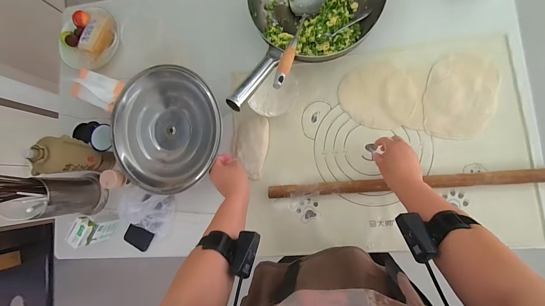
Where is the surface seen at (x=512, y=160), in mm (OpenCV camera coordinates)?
(561, 17, 594)

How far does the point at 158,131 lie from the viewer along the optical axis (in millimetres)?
650

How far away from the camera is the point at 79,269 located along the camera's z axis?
1454mm

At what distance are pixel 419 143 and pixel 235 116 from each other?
467 millimetres

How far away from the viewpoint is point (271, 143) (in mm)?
668

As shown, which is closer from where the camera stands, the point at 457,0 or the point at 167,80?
the point at 167,80

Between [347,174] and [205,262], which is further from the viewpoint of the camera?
[347,174]

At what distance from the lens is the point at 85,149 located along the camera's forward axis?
634mm

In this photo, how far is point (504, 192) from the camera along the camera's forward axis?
2.017ft

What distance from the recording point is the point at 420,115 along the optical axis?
62.2cm

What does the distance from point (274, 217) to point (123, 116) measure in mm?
458

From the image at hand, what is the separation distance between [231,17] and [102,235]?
0.68 metres

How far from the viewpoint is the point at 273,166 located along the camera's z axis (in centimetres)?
66.4

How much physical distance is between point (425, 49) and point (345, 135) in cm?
29.3

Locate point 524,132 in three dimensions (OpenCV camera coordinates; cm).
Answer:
(58.2, -4.8, 58.8)

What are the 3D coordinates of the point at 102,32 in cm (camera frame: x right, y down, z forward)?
(-47.4, -33.5, 71.0)

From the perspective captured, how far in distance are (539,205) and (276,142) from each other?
2.013ft

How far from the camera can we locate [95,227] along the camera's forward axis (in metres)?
0.64

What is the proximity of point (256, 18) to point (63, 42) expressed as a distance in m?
0.56

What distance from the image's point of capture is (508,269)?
0.968ft

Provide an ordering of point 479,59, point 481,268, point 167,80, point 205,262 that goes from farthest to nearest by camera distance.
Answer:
point 479,59
point 167,80
point 205,262
point 481,268

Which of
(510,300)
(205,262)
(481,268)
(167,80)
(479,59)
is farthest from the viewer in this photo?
(479,59)

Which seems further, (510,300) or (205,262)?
(205,262)
